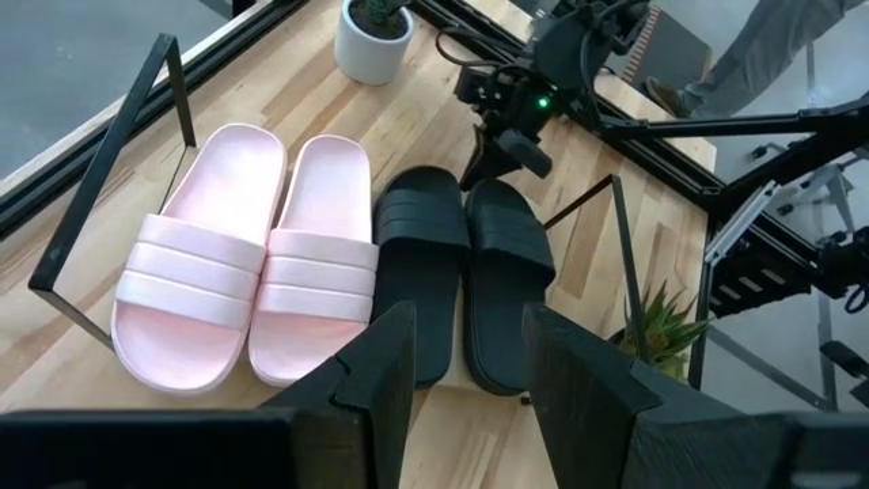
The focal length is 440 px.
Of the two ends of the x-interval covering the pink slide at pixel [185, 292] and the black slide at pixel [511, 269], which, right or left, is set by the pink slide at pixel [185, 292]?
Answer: Left.
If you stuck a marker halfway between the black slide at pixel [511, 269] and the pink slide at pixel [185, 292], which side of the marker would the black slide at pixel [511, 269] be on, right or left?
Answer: Right.
